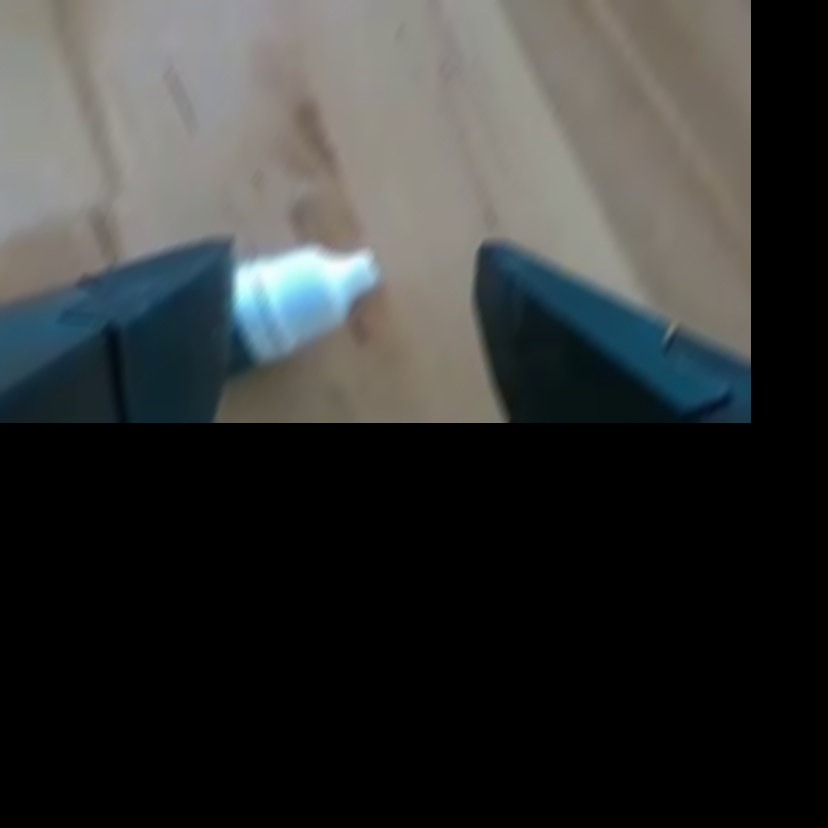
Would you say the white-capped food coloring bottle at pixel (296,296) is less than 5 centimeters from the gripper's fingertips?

Yes

